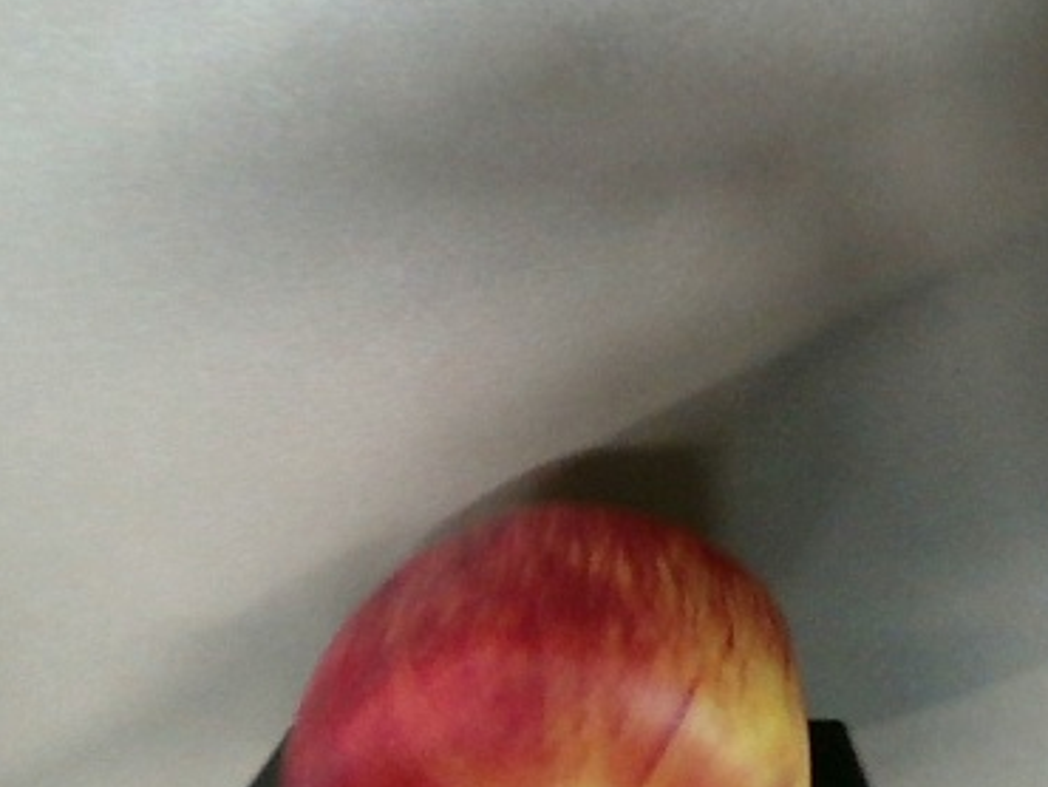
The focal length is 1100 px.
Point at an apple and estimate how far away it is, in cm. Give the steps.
Pixel: (548, 762)
Edge pixels: (281, 764), (808, 764)
Apparent size = 808 − 281 = 527 px
True size ≈ 6.6 cm
Distance from the camera = focal length × true size ÷ apparent size = 1100 × 6.6 ÷ 527 = 13.8 cm
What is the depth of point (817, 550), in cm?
17.8
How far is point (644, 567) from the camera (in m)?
0.15
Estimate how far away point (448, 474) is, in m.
0.17
